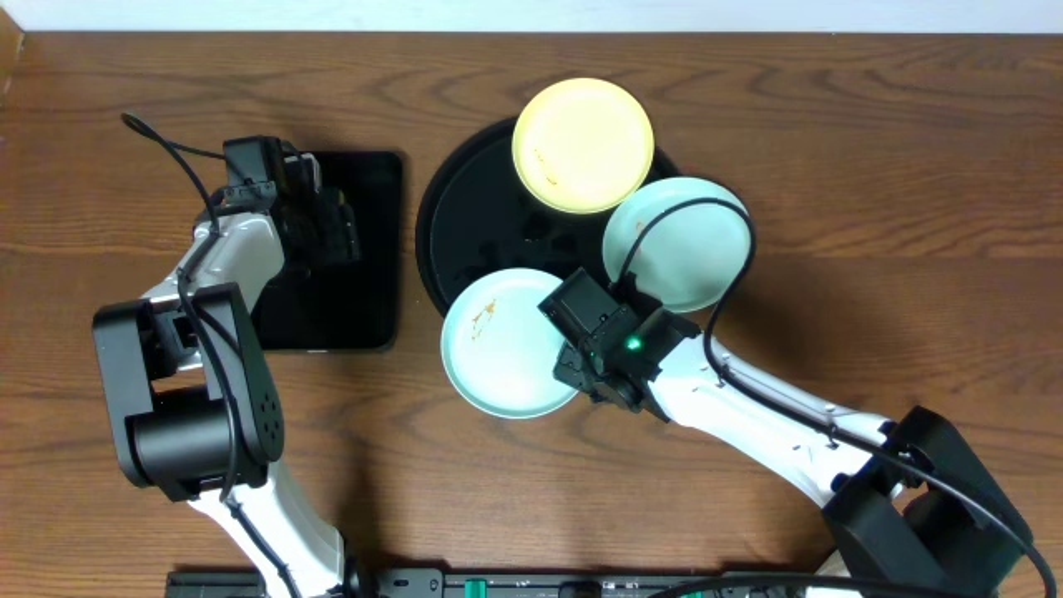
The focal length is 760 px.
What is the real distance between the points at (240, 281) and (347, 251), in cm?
29.7
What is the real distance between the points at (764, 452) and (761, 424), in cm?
2.4
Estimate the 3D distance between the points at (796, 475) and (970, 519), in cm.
10.1
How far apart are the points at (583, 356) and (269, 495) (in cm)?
35.1
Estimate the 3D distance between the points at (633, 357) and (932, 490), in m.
0.23
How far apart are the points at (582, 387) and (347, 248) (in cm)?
31.8
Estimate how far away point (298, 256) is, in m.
0.82
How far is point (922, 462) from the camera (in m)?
0.48
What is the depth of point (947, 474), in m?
0.44
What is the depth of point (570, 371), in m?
0.79
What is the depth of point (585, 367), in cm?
77.0
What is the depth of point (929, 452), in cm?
43.9
